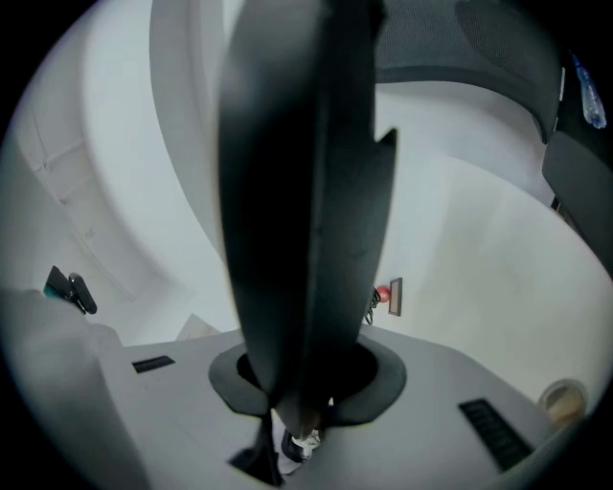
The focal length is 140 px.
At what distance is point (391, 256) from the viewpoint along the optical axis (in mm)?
533

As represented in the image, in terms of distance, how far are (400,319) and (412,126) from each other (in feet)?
2.193

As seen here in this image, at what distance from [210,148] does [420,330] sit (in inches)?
37.47

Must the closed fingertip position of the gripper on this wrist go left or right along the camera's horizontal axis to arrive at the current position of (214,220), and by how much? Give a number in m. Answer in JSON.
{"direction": "left", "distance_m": 0.359}

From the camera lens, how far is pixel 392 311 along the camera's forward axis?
1.876 ft

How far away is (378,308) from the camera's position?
723 millimetres

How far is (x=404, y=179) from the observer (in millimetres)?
354

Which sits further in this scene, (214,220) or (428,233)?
(214,220)

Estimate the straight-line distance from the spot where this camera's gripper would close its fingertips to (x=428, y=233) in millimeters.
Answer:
505

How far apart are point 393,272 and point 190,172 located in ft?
2.830

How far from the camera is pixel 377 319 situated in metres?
0.713

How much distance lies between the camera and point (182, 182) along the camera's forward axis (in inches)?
13.69

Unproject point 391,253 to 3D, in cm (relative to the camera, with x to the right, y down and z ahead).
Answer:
(32.3, 2.6, 52.2)

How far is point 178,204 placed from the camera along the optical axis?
0.418 meters

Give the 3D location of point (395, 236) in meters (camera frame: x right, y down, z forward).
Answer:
(0.311, -0.035, 0.476)

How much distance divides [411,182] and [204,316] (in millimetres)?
1466

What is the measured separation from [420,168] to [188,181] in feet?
2.326

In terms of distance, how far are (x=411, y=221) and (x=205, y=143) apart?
30.06 inches

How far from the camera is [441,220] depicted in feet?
1.098

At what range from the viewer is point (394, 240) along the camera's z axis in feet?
1.594

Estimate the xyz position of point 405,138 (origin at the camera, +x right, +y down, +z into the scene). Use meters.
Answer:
(0.255, -0.286, 0.286)
